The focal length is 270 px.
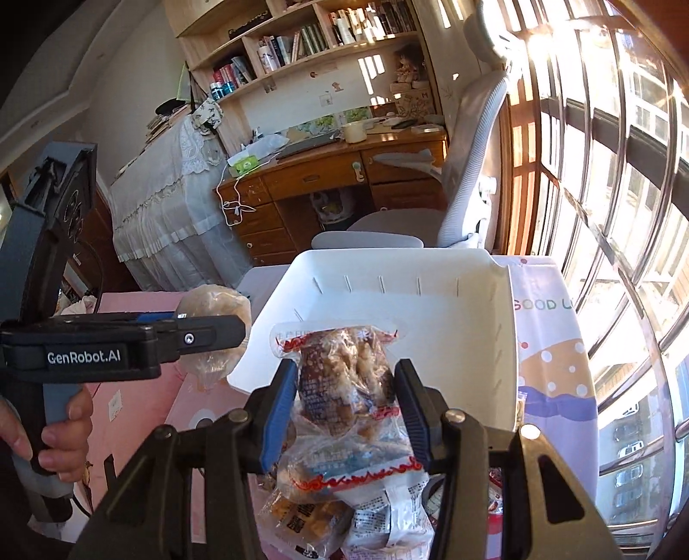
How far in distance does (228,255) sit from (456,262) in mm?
1480

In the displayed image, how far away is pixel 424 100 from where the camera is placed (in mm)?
977

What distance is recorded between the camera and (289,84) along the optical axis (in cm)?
115.3

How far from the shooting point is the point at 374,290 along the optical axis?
0.431 m

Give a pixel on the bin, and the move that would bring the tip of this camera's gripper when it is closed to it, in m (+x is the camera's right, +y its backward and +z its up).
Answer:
[409, 310], offset (0.096, -0.258, 0.015)

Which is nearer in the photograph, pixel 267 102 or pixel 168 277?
pixel 267 102

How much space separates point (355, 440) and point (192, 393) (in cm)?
40.5

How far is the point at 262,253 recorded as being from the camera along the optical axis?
150.4cm

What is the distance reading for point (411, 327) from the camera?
366 mm

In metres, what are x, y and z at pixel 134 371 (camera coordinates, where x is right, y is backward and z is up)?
(-0.079, -0.072, -0.028)

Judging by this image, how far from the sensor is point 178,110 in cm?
105.6

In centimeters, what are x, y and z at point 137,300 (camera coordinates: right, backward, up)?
(-105.6, -103.6, -2.1)

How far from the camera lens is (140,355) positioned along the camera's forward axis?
0.074m

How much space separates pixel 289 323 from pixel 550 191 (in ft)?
2.360

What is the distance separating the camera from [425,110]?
101.2 cm

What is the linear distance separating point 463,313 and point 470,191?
24.6 centimetres

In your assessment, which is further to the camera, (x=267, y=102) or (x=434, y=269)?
(x=267, y=102)

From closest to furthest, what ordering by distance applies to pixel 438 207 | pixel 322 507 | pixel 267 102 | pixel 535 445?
pixel 535 445, pixel 322 507, pixel 438 207, pixel 267 102
